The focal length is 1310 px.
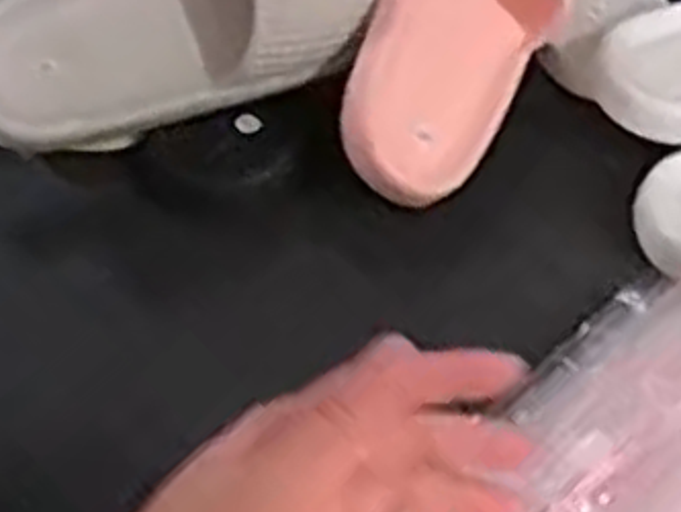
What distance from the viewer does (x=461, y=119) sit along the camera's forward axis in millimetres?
692

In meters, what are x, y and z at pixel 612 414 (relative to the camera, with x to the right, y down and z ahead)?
(0.111, 0.064, 0.551)

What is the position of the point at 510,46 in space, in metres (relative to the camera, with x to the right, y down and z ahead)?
(0.092, -0.114, 0.708)

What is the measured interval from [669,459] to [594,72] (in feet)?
0.881

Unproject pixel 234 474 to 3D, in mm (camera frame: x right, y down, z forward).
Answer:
(-29, 59, 367)

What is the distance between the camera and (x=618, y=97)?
73.3 centimetres

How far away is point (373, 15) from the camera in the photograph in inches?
26.89

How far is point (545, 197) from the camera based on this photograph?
71.7cm

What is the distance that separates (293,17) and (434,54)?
0.076 m

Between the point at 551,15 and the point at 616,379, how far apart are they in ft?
0.776

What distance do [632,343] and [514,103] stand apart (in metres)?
0.178

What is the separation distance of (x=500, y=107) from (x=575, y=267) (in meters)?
0.097

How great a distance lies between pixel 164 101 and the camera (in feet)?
2.271

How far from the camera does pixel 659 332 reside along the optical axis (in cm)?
57.7

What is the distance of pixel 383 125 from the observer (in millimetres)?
663

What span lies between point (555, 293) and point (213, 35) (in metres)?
0.232

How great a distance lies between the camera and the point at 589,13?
0.754 m

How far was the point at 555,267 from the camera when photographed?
0.723 m
